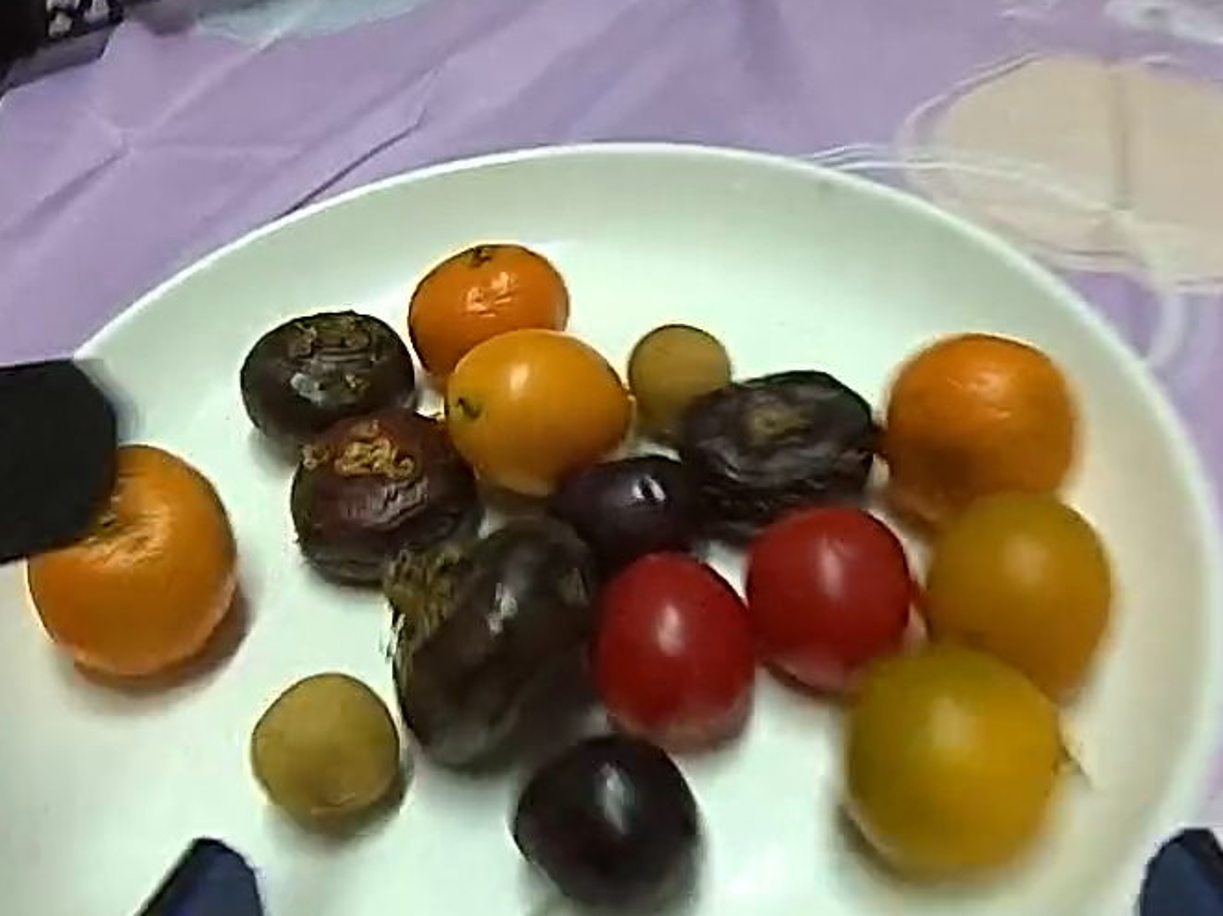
Would taping a card over the right half of the image leave the yellow fruit at (957, 741) mostly uncovered?
no
Which vertical edge of the picture, right or left, is nearest to the yellow fruit at (957, 741)?
right
